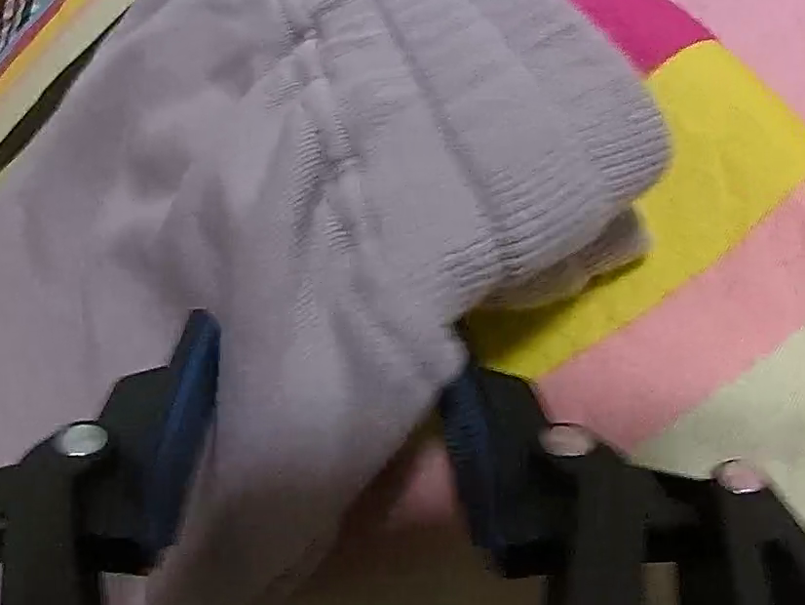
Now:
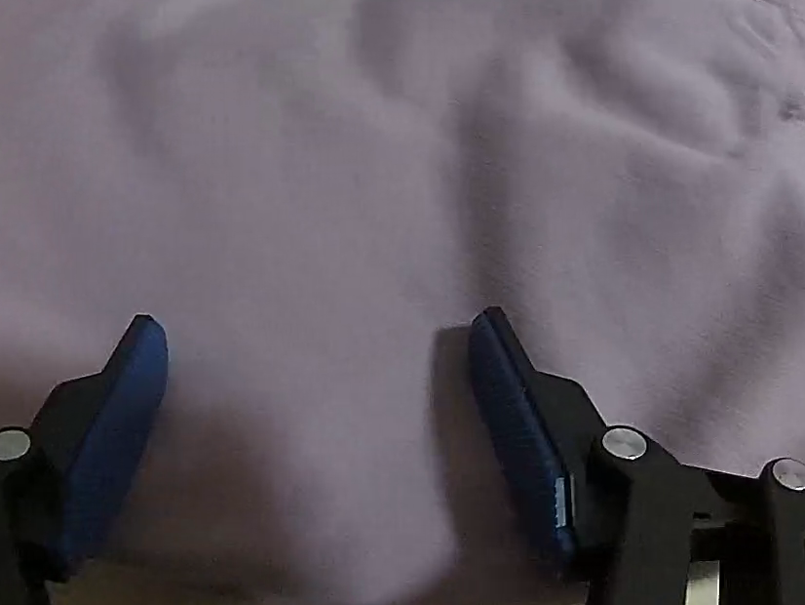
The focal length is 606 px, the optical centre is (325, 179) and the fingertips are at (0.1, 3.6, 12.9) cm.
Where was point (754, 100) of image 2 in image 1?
[250, 75]
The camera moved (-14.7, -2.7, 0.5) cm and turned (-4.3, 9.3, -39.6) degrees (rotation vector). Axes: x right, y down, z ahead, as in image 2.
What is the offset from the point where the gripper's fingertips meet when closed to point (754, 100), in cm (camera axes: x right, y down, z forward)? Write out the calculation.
Same point in image 1: (250, 75)
Lens distortion: too large to triangulate
Depth by eye ≈ 15.5 cm
Right of the camera ≈ 13.6 cm
Down from the camera ≈ -2.5 cm
Offset = (right, down, depth) - fingertips = (13.6, -2.5, 15.5) - (0.1, 3.6, 12.9) = (13.5, -6.1, 2.6) cm
Between the fingers? no
